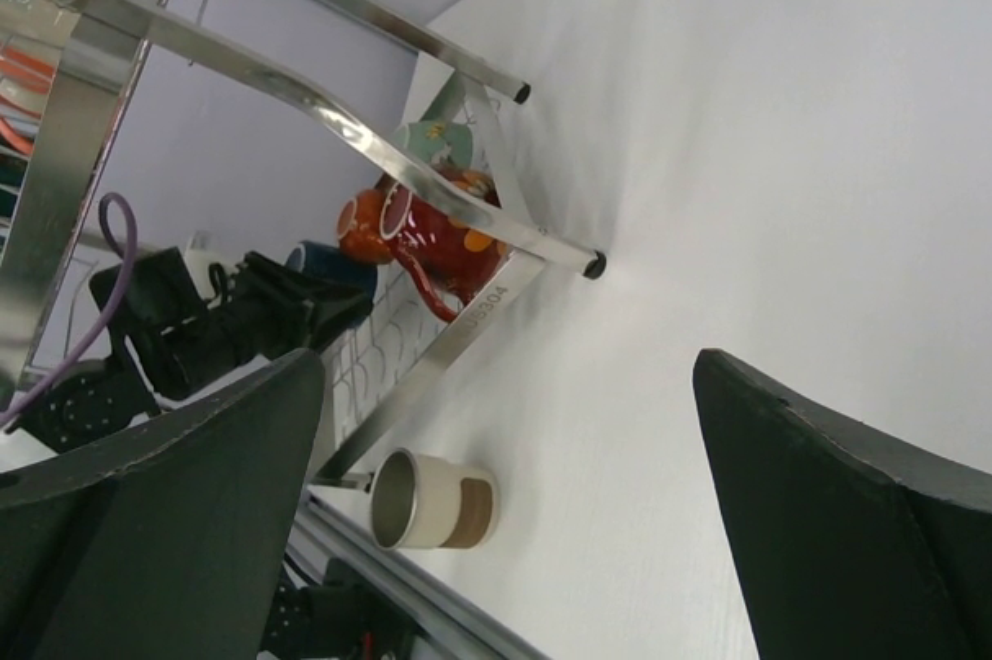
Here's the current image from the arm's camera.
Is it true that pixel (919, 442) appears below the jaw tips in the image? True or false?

true

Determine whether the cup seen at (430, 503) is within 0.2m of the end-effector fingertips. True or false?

false

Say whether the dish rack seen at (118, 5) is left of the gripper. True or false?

true

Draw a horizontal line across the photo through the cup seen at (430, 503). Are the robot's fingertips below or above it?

above

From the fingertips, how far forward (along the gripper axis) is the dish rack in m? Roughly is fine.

0.26m

